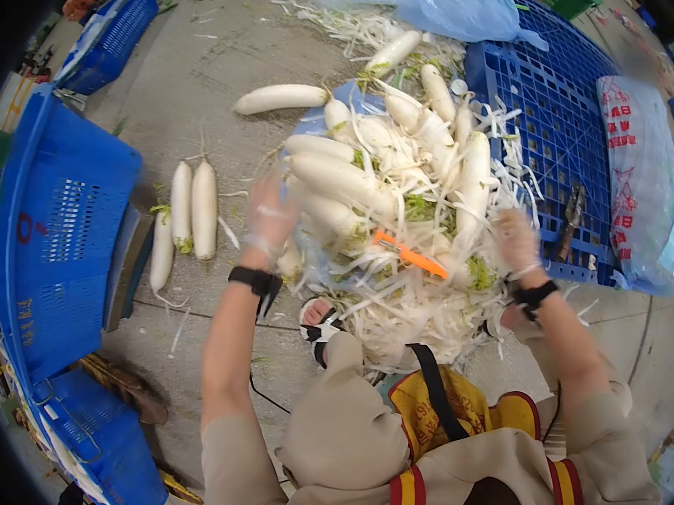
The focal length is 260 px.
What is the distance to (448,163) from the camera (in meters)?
0.475

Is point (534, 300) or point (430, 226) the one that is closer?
point (534, 300)

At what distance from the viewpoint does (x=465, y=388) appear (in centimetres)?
39.8

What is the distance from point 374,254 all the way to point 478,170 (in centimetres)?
26.9

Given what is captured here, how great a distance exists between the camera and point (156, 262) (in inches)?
22.60

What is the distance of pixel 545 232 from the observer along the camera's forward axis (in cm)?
44.7

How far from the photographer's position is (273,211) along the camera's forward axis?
37.0 centimetres

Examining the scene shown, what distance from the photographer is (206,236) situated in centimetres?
58.2

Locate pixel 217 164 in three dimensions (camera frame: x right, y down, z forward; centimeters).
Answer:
(-32.9, -23.7, 62.2)

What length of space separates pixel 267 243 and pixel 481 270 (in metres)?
0.398

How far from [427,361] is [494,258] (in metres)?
0.243

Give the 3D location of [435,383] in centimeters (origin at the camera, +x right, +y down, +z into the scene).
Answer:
(17.1, 23.4, 39.4)

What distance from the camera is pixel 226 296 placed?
0.306 m

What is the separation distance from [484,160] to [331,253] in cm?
37.3

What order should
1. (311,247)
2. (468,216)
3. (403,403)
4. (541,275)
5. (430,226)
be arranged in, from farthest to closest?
(311,247) → (430,226) → (468,216) → (403,403) → (541,275)

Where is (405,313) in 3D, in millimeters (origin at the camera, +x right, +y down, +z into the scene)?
(141, 128, 518)

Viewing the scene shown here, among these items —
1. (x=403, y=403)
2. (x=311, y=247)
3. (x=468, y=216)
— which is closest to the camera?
(x=403, y=403)

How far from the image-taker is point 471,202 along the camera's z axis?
0.436 metres

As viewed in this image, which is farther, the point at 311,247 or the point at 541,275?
the point at 311,247

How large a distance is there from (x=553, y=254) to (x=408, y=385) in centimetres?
44.2

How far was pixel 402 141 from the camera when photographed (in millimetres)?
485

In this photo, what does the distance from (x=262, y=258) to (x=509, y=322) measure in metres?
0.575
